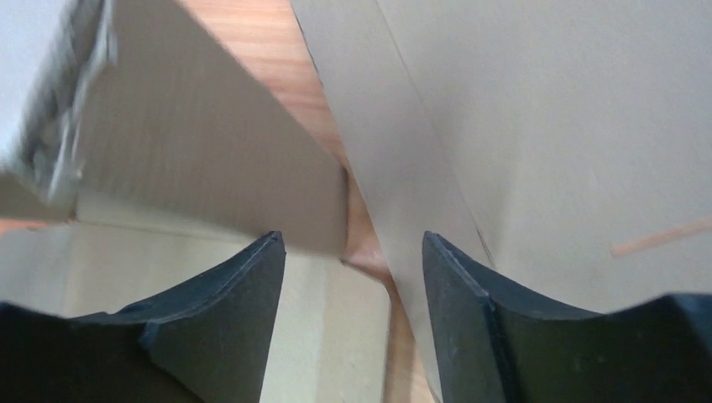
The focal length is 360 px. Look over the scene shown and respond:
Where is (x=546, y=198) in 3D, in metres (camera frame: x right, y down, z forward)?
(0.113, -0.001, 0.209)

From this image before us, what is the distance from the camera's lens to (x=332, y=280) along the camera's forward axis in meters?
0.245

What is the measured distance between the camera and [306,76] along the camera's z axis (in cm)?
26.9

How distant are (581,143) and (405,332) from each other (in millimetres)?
154

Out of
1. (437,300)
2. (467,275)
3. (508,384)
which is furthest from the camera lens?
(437,300)

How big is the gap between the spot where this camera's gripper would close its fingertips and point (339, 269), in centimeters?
10.0

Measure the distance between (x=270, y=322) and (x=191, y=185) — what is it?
0.054 meters

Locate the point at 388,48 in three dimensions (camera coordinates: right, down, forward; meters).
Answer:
(0.025, -0.105, 0.249)

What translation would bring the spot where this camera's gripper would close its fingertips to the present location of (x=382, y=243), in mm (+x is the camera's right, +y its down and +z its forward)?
(26, 11, 87)

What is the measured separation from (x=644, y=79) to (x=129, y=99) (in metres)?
0.250

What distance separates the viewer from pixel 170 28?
94mm

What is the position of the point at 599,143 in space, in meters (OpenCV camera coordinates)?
(0.141, -0.032, 0.204)

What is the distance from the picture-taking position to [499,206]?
0.217 metres

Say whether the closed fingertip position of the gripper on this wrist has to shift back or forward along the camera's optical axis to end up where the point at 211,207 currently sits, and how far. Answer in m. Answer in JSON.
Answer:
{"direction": "back", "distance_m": 0.035}

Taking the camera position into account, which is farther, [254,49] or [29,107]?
[254,49]

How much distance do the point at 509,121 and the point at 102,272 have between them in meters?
0.346

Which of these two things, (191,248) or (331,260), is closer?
(331,260)

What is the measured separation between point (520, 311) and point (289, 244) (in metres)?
0.120

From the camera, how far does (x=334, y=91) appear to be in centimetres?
25.8

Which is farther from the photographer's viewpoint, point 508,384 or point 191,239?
point 191,239

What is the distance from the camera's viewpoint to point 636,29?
8.02 inches

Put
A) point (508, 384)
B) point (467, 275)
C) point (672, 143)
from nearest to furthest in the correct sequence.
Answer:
1. point (508, 384)
2. point (467, 275)
3. point (672, 143)

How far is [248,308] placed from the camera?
101 millimetres

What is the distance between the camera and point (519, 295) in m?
0.082

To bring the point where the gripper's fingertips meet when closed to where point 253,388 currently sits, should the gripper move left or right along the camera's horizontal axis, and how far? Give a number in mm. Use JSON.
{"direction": "left", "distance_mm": 23}

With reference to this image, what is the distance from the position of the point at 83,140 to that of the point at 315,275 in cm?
18.9

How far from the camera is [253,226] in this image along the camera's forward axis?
5.49 inches
